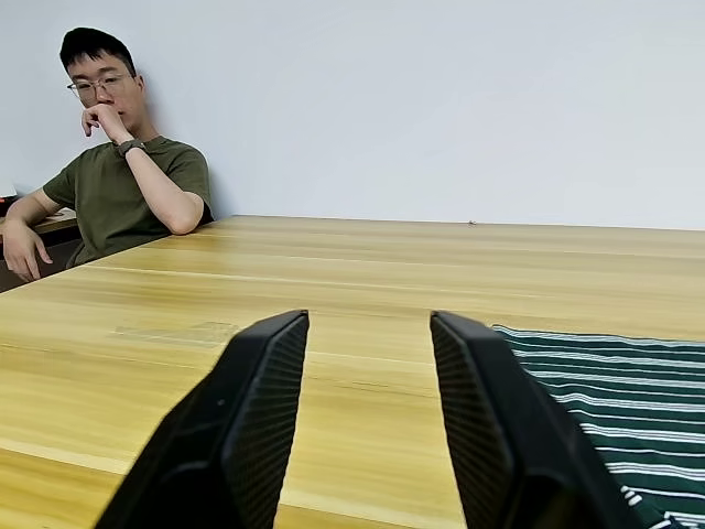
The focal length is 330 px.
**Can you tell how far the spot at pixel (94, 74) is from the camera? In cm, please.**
78.4cm.

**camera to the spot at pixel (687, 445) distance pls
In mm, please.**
222mm.

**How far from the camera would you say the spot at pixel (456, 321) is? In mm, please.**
86mm.

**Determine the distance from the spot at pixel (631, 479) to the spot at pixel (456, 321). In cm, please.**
21.3cm.

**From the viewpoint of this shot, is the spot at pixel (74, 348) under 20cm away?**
No.

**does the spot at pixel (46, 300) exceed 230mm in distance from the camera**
Yes.

